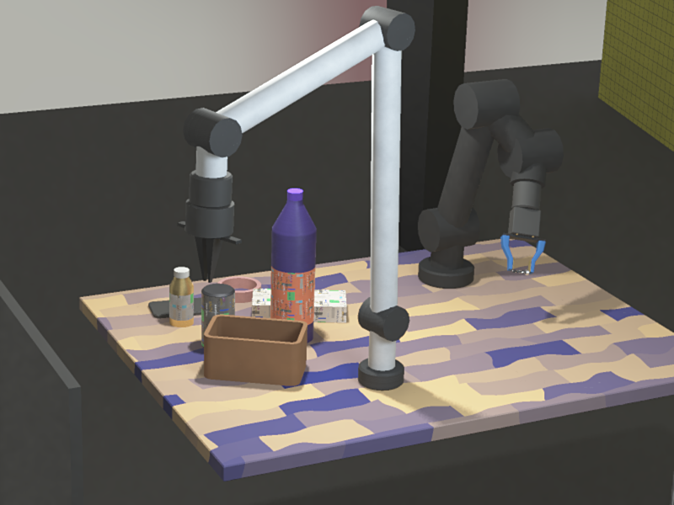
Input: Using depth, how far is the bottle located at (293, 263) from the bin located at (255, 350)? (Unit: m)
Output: 0.2 m
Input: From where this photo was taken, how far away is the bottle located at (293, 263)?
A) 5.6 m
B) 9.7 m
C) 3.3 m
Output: C
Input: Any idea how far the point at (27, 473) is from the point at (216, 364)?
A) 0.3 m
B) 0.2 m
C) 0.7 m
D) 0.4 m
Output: D
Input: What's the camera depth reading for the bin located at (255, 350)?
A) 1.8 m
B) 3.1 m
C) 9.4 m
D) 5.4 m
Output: B
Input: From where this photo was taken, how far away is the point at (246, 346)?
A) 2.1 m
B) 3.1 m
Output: B
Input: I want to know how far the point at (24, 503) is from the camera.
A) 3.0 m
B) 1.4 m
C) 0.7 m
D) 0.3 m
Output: A
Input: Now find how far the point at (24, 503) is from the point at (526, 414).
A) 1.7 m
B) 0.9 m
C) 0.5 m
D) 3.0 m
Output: B
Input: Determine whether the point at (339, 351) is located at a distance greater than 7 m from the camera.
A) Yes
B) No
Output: B
